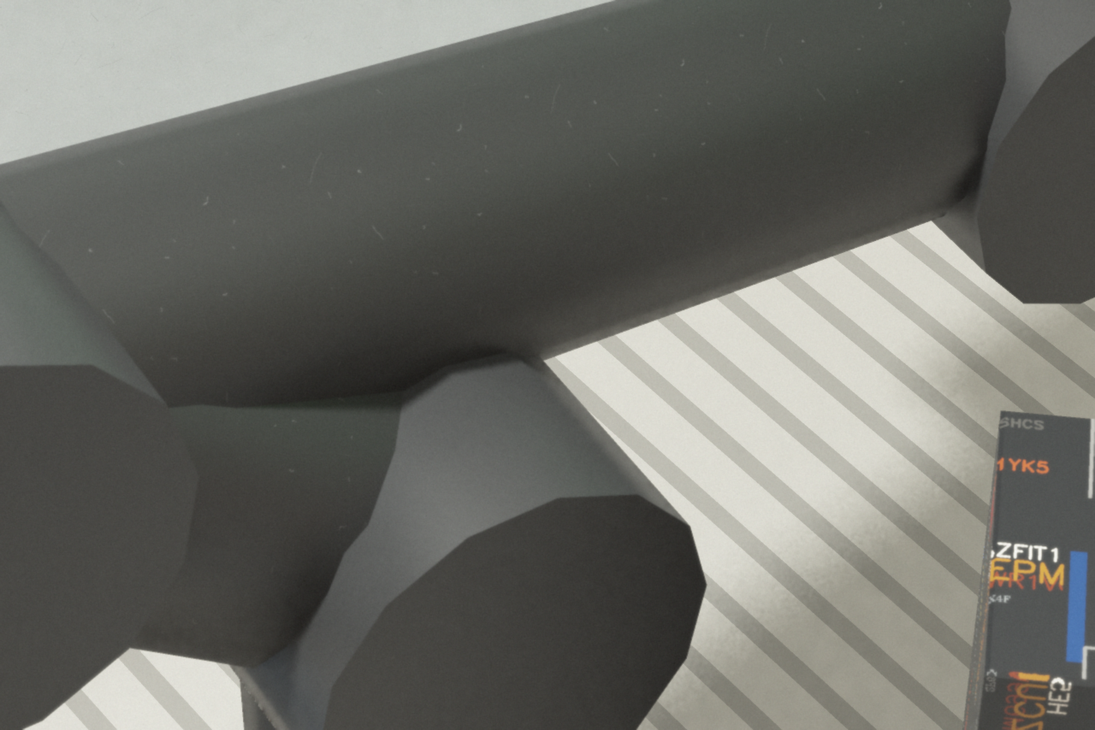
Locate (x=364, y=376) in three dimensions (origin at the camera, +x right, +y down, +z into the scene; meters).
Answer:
(-0.030, 0.002, 0.600)

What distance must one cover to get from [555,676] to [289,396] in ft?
0.24

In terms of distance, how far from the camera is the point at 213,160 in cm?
58.6

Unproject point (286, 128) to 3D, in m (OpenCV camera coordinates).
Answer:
(-0.043, -0.039, 0.601)

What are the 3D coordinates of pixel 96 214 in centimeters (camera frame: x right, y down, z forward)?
(-7.0, -2.3, 56.5)

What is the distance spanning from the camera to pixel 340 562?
597 millimetres

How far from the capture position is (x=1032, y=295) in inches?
29.44

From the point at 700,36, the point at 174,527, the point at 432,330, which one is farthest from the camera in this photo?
the point at 700,36

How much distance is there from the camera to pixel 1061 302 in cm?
75.5

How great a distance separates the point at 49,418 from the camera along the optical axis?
0.52m

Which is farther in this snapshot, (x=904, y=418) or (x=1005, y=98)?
(x=904, y=418)

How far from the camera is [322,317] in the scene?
587mm

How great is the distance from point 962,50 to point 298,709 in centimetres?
19.7

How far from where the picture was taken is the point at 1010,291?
74.3 centimetres

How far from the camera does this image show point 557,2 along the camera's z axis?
2.21 metres

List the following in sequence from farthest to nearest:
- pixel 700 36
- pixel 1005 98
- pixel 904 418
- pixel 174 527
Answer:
pixel 904 418 → pixel 1005 98 → pixel 700 36 → pixel 174 527

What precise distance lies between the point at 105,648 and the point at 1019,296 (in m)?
0.26

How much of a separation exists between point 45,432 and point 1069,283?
29.3cm

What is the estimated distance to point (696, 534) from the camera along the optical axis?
0.90 metres

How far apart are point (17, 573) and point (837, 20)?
0.22 m

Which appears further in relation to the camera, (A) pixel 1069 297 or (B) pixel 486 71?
(A) pixel 1069 297

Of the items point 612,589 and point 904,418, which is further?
point 904,418
